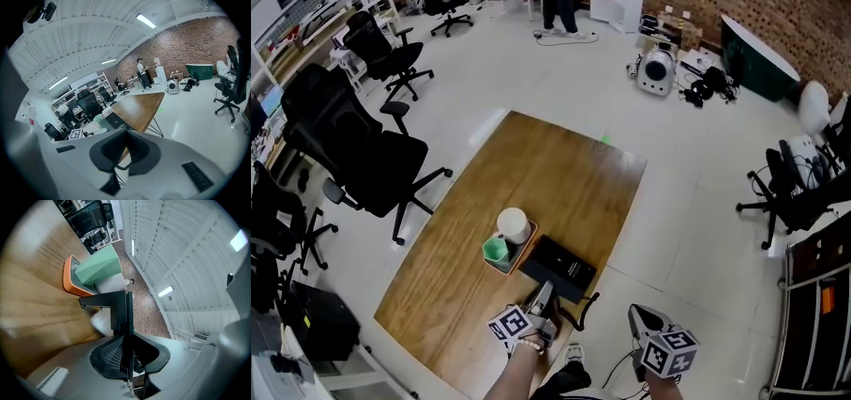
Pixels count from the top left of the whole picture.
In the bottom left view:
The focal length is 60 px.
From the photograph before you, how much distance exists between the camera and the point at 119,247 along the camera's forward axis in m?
4.050

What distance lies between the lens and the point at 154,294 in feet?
10.536

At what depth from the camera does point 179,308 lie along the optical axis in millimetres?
2040

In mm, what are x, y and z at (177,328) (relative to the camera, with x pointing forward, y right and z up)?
(2476, 2811, -1552)

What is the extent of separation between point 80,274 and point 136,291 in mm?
3309

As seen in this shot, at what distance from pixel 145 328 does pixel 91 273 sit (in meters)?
3.375

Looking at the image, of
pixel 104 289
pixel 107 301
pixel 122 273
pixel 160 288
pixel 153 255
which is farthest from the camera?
pixel 122 273

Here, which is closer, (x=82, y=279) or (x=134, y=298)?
(x=82, y=279)

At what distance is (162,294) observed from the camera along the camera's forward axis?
2383 millimetres

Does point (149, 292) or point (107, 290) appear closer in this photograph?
point (107, 290)

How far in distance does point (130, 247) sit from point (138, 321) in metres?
4.569

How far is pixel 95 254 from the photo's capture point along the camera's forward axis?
9.7cm

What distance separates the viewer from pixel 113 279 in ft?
0.540

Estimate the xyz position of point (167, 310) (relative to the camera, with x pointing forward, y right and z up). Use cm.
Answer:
(290.8, 233.4, -54.7)

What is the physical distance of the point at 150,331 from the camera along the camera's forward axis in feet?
9.327

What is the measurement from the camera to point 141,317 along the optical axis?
9.889ft

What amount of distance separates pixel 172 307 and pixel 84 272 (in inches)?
132.19

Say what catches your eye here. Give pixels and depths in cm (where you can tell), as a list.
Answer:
- green block (96,268): 10.4 cm
- orange tray (71,280)
